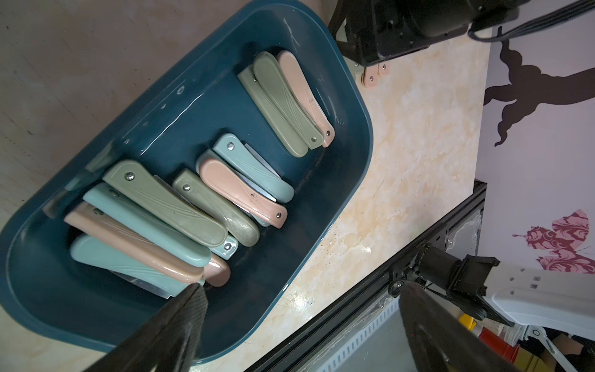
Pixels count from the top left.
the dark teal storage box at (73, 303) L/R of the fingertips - Left
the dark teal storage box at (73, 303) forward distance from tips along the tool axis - 0.017 m
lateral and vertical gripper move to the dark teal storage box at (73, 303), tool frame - 0.134 m to the left, 0.028 m down
